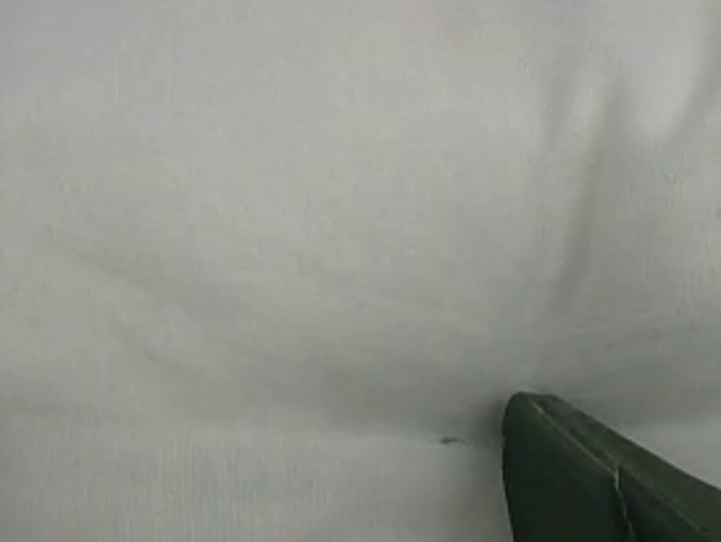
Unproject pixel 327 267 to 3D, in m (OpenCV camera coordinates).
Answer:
(-0.005, -0.001, 0.152)

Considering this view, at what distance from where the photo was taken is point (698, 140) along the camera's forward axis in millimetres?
157

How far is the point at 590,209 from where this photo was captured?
6.13 inches

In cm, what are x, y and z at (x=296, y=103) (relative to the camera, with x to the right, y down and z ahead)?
(-1.1, -2.6, 16.4)

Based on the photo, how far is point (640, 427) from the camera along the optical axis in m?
0.148

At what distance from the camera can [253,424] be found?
5.80 inches

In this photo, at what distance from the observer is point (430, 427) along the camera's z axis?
0.491 ft

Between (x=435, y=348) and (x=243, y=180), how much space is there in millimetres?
38

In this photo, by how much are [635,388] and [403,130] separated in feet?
0.168

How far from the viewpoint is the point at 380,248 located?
154 mm

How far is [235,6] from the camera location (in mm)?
175

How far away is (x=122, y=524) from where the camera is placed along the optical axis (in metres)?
0.140

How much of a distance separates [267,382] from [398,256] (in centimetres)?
2.7

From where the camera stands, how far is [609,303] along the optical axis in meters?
0.152

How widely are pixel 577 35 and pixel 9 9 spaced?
98 mm

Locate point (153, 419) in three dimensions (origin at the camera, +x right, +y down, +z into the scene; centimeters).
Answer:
(-3.0, 2.1, 14.6)

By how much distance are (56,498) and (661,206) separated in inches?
3.78

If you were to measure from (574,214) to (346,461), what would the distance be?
0.162 ft
